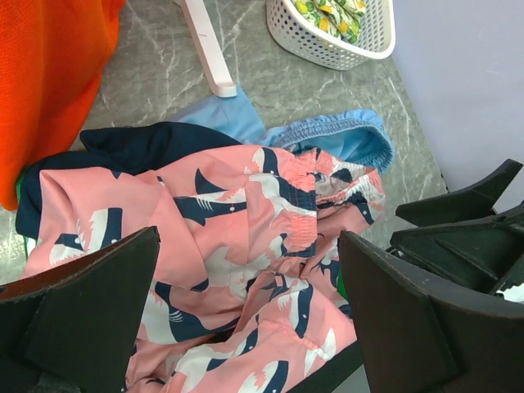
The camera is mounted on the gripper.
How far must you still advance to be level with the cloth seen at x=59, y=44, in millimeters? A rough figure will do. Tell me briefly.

Close to 150 mm.

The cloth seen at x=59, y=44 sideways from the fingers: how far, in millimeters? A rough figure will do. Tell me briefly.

Something like 143 mm to the left.

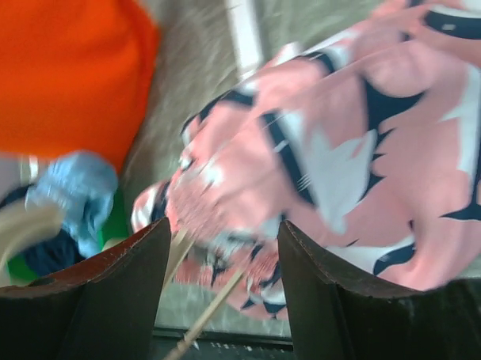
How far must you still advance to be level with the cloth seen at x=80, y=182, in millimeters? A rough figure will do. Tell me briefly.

Close to 187 mm.

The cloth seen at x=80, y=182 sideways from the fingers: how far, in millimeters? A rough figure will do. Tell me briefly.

Something like 200 mm to the left.

